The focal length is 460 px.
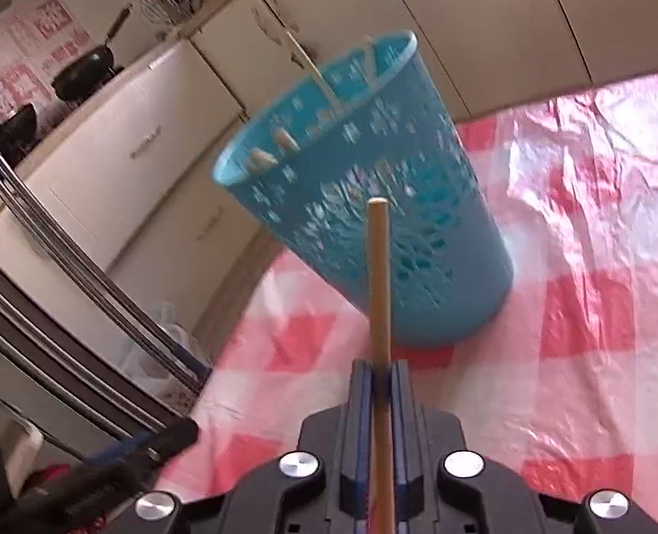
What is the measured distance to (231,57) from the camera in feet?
4.536

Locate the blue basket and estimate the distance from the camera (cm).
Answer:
(427, 241), 22.1 cm

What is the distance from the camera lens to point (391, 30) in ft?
3.655

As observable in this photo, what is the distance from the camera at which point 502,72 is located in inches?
42.39

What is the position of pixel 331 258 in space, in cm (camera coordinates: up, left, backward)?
(0.4, -0.1, -22.9)

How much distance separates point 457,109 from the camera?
1231 millimetres

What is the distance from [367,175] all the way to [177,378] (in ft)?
2.211

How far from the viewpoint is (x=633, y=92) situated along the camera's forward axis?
0.310 metres

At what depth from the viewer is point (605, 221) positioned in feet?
0.822

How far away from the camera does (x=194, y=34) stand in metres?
1.363

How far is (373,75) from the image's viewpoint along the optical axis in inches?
10.46

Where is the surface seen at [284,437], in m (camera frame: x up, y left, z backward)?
(-0.116, 0.032, -0.298)

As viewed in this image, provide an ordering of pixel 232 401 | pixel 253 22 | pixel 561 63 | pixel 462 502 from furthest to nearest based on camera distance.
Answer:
pixel 253 22
pixel 561 63
pixel 232 401
pixel 462 502

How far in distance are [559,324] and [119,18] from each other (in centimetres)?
166.9

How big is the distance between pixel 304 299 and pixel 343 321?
64 millimetres

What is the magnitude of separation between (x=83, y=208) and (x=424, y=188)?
3.722 feet

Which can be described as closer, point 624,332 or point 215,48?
point 624,332

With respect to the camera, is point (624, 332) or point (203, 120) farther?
point (203, 120)
